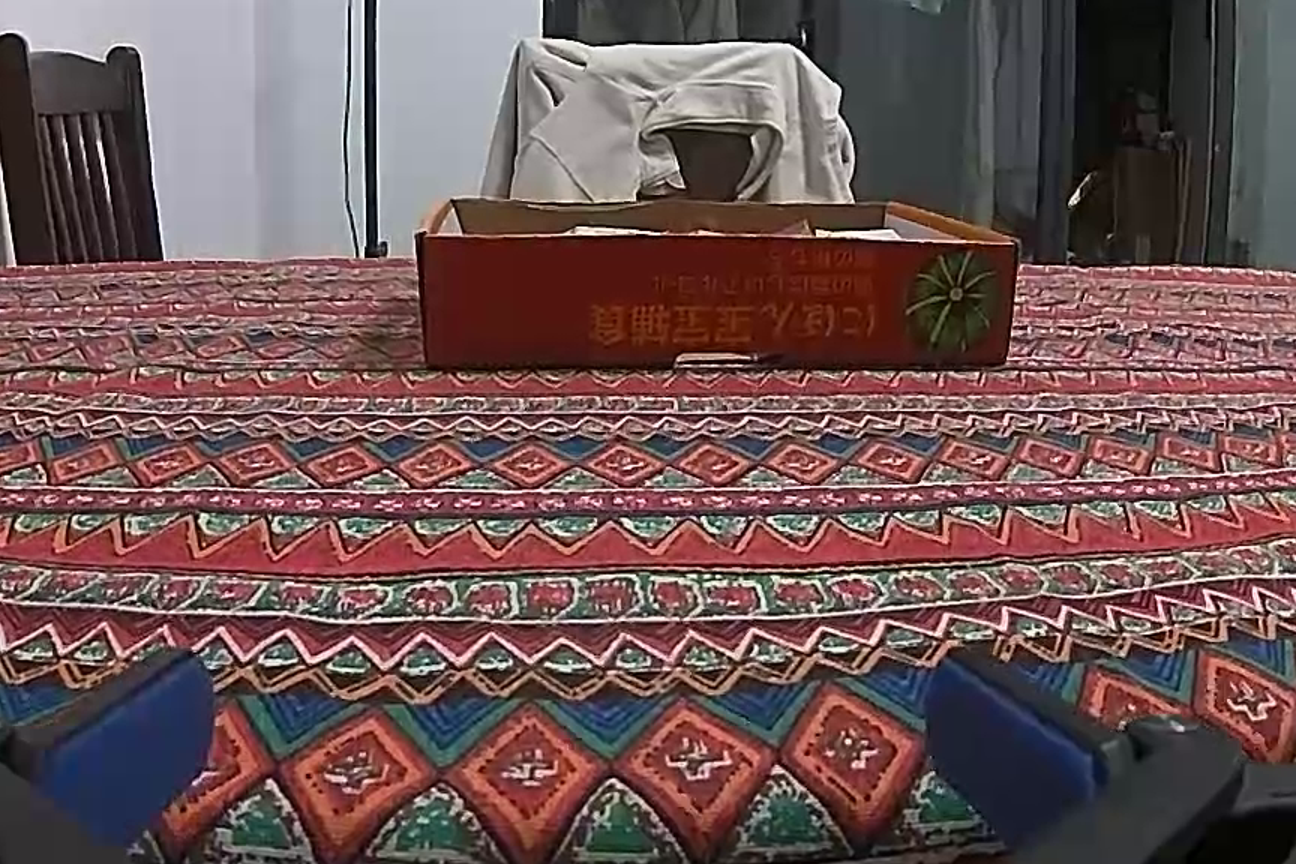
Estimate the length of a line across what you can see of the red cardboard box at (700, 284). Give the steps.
Physical size ~ 32.1 cm
Endpoints: (420, 284), (1014, 284)
Size in the image = 1014 - 420 = 594 px
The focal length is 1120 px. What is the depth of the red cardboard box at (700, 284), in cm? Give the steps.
Distance = focal length * physical size / size in the image = 1120 * 32.1 / 594 = 60.5 cm
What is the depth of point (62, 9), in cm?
119.9
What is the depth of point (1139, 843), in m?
0.071
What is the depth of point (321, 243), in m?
2.225
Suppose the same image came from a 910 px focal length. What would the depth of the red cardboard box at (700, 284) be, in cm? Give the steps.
Distance = focal length * physical size / size in the image = 910 * 32.1 / 594 = 49.2 cm
